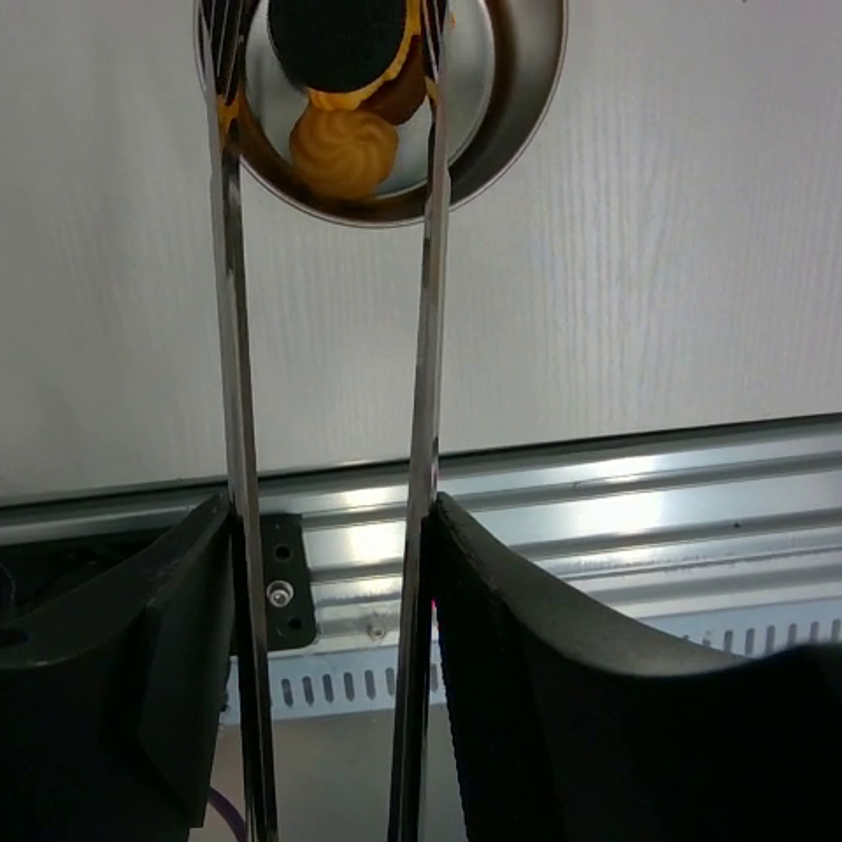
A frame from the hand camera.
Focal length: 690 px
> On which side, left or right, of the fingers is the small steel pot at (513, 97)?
right
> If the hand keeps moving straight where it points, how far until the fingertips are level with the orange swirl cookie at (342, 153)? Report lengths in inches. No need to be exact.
approx. 6 in
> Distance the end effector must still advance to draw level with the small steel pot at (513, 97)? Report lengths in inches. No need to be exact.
approx. 7 in
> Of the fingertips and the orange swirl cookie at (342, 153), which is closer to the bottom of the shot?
the fingertips
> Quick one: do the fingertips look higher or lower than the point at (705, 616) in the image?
higher
